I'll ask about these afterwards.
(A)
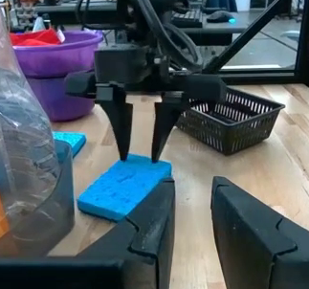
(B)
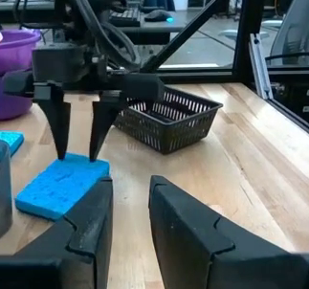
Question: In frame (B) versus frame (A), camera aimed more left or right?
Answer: right

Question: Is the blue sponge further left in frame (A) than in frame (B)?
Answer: no

